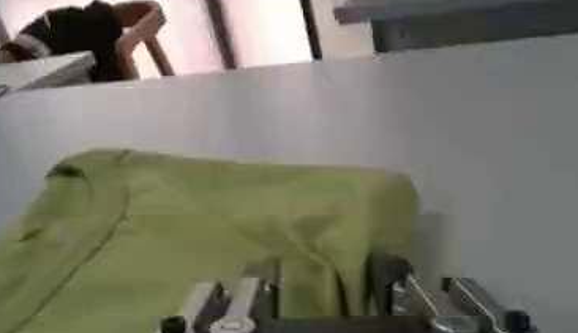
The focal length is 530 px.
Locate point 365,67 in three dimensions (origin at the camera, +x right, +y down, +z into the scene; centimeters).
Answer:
(8.0, -10.3, 54.1)

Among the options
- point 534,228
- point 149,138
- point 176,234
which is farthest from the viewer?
point 149,138

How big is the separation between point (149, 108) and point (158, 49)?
1220mm

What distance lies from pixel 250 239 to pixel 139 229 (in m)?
0.079

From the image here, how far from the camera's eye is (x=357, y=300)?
0.216 meters

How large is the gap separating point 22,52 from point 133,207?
68.77 inches

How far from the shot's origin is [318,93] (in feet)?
1.648

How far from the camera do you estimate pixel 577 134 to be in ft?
1.052

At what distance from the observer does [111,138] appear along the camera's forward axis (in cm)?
53.6

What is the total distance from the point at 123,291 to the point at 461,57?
1.234 ft

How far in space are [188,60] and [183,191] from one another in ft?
6.291

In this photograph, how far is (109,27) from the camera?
1936 mm

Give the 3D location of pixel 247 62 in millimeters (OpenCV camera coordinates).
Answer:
(-161, -403, 2034)

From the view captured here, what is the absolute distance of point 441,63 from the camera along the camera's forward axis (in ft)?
1.627

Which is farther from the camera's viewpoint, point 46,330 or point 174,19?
point 174,19

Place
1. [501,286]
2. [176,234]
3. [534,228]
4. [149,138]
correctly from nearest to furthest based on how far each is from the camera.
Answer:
[501,286] < [534,228] < [176,234] < [149,138]

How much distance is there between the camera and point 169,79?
0.685m

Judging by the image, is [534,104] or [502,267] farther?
[534,104]

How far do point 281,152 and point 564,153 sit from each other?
0.200 m

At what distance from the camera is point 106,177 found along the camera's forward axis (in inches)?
14.97

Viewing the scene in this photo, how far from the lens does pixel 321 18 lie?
1.763m

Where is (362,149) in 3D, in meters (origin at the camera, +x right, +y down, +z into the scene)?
(0.053, -0.013, 0.377)
